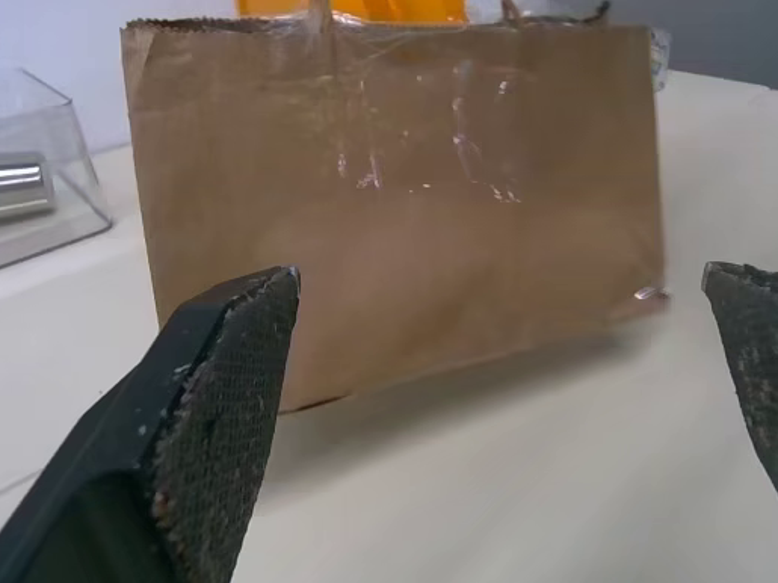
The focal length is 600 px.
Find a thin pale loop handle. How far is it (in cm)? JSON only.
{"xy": [325, 18], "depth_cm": 19.8}
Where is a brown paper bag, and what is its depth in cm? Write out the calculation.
Position in the image: (452, 180)
Edge pixels: (382, 26), (428, 372)
Apparent size = sqrt((428 - 382)^2 + (372 - 26)^2) = 349 px
Physical size ≈ 12.9 cm
Depth = focal length * physical size / apparent size = 600 * 12.9 / 349 = 22.2 cm
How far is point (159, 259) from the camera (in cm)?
17.8
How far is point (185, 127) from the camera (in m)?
0.177
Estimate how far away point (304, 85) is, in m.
0.199
